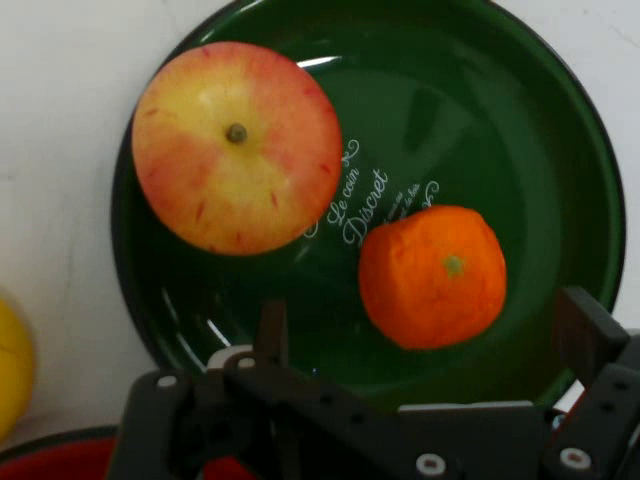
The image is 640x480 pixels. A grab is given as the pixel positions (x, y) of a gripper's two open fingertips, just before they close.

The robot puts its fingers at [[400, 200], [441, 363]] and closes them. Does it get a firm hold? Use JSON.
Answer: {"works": true}

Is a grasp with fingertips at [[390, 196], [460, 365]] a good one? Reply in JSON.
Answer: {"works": true}

